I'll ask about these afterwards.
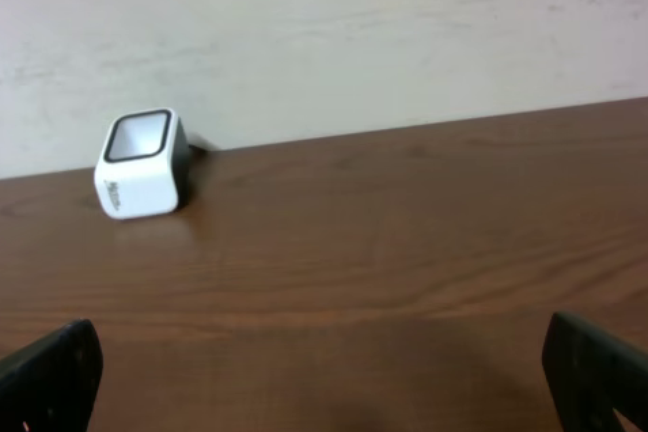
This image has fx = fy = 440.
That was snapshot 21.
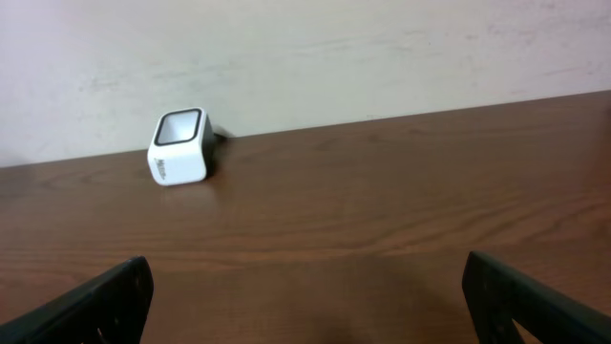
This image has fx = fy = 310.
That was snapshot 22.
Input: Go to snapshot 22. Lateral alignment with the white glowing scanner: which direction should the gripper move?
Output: Left.
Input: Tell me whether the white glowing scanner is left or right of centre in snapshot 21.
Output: Left.
